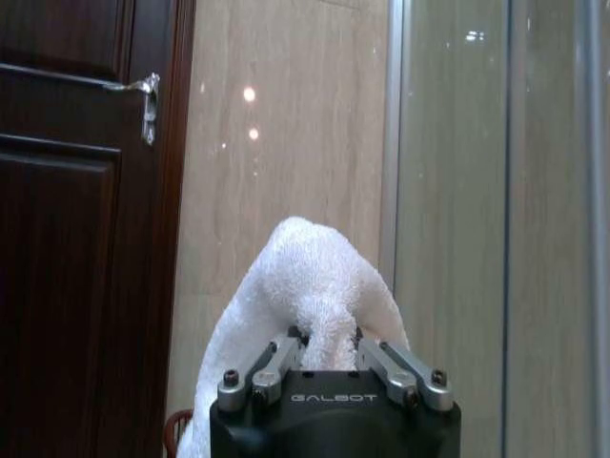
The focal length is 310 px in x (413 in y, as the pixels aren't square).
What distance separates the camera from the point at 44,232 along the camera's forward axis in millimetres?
777

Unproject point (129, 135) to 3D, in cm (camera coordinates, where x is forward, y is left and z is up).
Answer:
(82.0, 48.0, 19.8)

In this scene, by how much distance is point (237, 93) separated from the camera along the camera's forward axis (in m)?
0.777

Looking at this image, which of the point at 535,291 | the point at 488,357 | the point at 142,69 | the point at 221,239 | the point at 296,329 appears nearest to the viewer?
the point at 296,329

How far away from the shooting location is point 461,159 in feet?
1.832

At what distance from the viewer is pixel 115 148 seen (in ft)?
2.668

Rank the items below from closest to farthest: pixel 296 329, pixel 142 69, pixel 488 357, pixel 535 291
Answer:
pixel 296 329
pixel 535 291
pixel 488 357
pixel 142 69

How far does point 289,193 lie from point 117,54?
1.801 feet

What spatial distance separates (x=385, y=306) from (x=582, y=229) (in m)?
0.321

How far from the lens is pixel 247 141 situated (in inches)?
30.48

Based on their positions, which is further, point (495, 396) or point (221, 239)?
point (221, 239)

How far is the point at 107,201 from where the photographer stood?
803 millimetres

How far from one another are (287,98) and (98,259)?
58.0cm

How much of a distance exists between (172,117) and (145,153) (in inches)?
6.06

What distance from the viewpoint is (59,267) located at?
77.9 centimetres

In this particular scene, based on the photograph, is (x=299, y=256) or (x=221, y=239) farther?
(x=221, y=239)

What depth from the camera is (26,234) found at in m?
0.770

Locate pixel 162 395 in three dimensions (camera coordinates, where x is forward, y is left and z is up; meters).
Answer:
(0.689, 0.328, -0.272)

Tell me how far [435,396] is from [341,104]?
765 millimetres

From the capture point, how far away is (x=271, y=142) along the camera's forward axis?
785 mm

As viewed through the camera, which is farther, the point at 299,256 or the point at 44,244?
the point at 44,244

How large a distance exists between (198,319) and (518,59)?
2.355 ft

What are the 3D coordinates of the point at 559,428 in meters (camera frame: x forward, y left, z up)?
(0.367, -0.301, -0.175)
